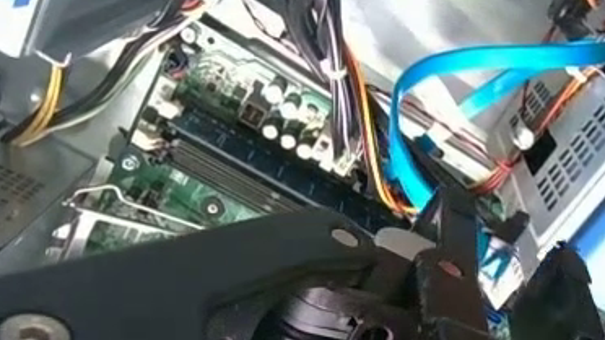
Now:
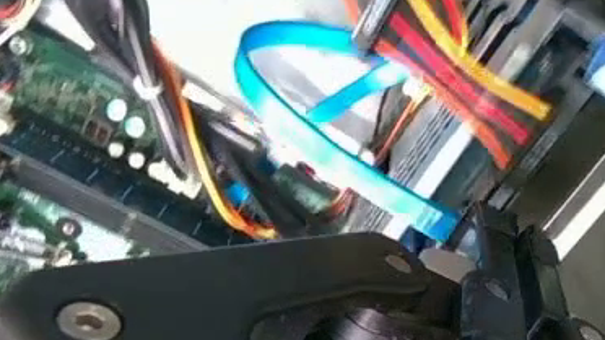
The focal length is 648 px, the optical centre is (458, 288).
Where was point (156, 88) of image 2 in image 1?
[342, 72]
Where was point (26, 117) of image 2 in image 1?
[189, 102]
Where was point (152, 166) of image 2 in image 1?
[300, 147]
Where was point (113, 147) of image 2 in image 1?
[266, 129]
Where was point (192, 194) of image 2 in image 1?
[343, 172]
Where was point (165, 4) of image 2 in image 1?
out of view
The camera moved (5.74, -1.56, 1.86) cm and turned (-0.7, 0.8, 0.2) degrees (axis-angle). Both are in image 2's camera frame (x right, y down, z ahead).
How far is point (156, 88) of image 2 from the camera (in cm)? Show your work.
In image 1: (342, 72)
Lens distortion: small
Without the rotation = (342, 72) rotated by (0.7, -0.8, -0.2) degrees = (331, 63)
Parallax in x = 331 − 156 = 175 px
Pixels from centre = 331 − 458 = -127 px
Depth = (focal length × move right − pixels from centre × move ahead) ÷ parallax = (648 × 5.74 − (-127) × 1.86) ÷ 175 = (3719.52 − (-236.22)) ÷ 175 = 3955.74 ÷ 175 = 22.6 cm
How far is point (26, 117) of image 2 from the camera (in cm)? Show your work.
In image 1: (189, 102)
Lens distortion: too large to triangulate
Depth by eye ≈ 27.5 cm
